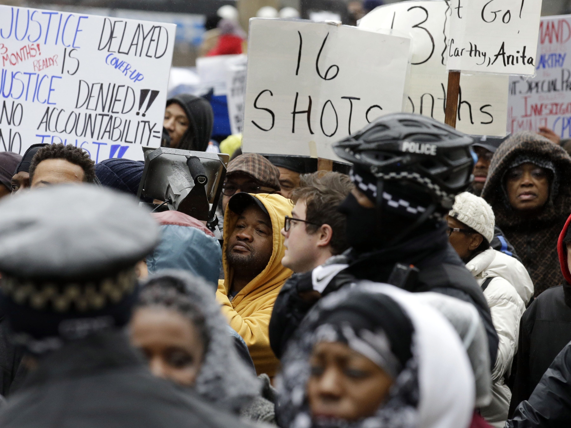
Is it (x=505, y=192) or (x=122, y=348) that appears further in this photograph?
(x=505, y=192)

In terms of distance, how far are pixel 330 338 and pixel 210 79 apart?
16136 mm

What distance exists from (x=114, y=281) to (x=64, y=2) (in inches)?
2625

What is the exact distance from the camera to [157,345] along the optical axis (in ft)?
14.2

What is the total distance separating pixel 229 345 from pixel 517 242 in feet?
24.9

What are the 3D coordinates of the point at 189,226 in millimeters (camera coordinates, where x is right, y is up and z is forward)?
(-386, -52, 7818)

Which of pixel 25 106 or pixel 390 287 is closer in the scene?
pixel 390 287

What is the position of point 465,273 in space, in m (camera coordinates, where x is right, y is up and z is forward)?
(0.54, -0.18, 5.82)

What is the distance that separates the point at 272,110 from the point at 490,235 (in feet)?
5.15

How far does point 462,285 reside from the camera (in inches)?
221

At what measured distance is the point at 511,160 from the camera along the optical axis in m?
12.0

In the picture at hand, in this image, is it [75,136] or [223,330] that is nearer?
[223,330]

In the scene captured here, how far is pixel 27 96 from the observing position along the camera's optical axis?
40.3ft

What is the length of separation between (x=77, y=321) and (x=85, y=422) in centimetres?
25

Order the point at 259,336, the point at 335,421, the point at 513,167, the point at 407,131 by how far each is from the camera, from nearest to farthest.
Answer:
the point at 335,421 < the point at 407,131 < the point at 259,336 < the point at 513,167

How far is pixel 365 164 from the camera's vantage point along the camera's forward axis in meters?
5.91

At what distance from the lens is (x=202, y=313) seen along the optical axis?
453 centimetres

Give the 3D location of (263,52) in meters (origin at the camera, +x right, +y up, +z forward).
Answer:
(-0.12, 0.87, 10.57)

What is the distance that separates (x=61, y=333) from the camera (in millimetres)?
3358

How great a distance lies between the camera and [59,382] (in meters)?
3.31

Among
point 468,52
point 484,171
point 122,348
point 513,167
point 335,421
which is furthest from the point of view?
point 484,171

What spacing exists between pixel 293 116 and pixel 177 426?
24.3 ft

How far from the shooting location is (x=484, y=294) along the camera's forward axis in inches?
292
